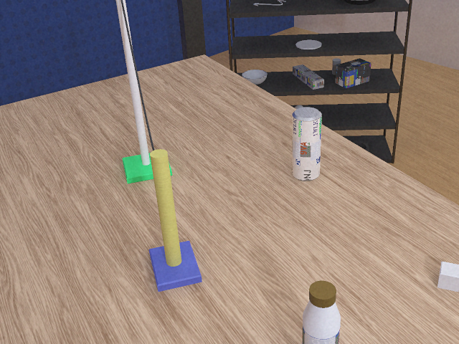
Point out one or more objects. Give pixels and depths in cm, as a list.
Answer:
- bottle (321, 315): 63.0 cm

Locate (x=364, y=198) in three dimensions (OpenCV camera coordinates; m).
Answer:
(0.242, 0.048, 1.010)

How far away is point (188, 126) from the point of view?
1293 mm

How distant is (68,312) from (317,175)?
0.513 m

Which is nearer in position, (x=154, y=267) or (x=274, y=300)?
(x=274, y=300)

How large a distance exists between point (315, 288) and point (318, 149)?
445 millimetres

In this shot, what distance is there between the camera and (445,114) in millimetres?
2698

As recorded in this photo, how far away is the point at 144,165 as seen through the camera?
112.5 centimetres

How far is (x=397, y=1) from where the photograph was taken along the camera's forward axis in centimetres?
206.9

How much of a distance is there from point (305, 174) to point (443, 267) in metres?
0.328

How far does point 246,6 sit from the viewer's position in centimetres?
213.4

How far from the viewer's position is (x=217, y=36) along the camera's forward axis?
138.98 inches

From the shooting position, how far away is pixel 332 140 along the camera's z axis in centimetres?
120.0

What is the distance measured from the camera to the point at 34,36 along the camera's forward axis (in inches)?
108.45

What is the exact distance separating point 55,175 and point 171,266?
1.333 feet

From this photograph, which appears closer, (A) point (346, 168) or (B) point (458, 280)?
(B) point (458, 280)

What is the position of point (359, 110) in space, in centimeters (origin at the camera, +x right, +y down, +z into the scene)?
(55.4, -26.4, 239.6)
